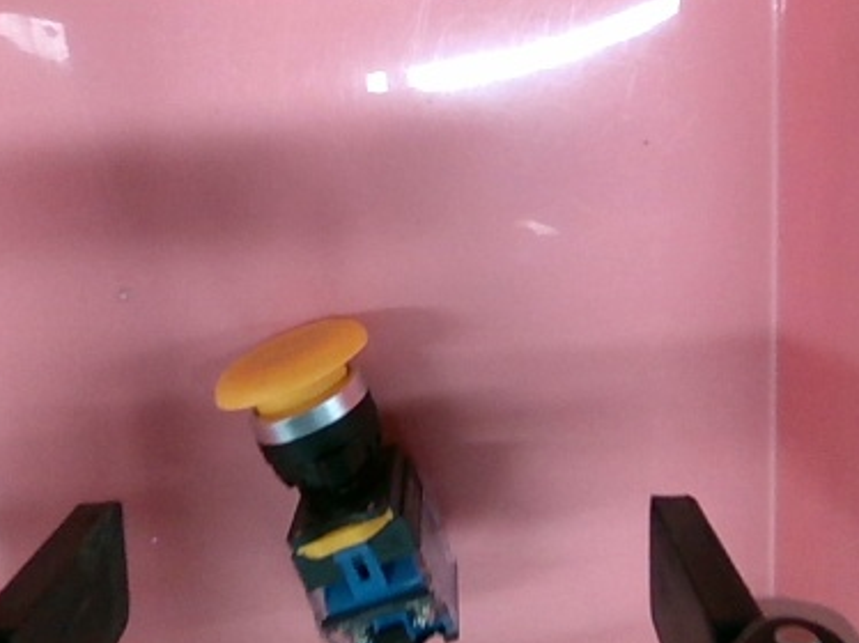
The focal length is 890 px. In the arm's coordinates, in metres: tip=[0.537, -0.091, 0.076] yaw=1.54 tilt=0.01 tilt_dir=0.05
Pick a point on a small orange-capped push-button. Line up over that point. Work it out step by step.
Small orange-capped push-button: pixel (295, 370)
Spot straight below the gripper: (403, 377)
Error right in the image ≈ -0.023 m
Error up in the image ≈ 0.013 m
Image right, in the arm's axes = (cos(yaw), sin(yaw)) = (cos(1.54), sin(1.54)) = (0.031, 1.000)
Image up, in the arm's axes = (-sin(yaw), cos(yaw)) = (-1.000, 0.031)
Move = error right × image right + error up × image up = -0.023 × (0.031, 1.000) + 0.013 × (-1.000, 0.031) = (-0.014, -0.023) m
Goal = tip + move = (0.537, -0.091) + (-0.014, -0.023) = (0.523, -0.114) m
Length of the move = √((-0.014)² + (-0.023)²) = 0.027 m
Lined up before moving (within 0.02 m)? 0.027 ≥ 0.02, so no
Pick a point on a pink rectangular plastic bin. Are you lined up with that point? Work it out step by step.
Pink rectangular plastic bin: pixel (653, 79)
Spot straight below the gripper: (403, 377)
Error right in the image ≈ 0.066 m
Error up in the image ≈ 0.079 m
Image right, in the arm's axes = (cos(yaw), sin(yaw)) = (cos(1.54), sin(1.54)) = (0.031, 1.000)
Image up, in the arm's axes = (-sin(yaw), cos(yaw)) = (-1.000, 0.031)
Move = error right × image right + error up × image up = 0.066 × (0.031, 1.000) + 0.079 × (-1.000, 0.031) = (-0.077, 0.068) m
Goal = tip + move = (0.537, -0.091) + (-0.077, 0.068) = (0.460, -0.023) m
Length of the move = √((-0.077)² + 0.068²) = 0.103 m
Lined up (within 0.02 m)? 0.103 ≥ 0.02, so no
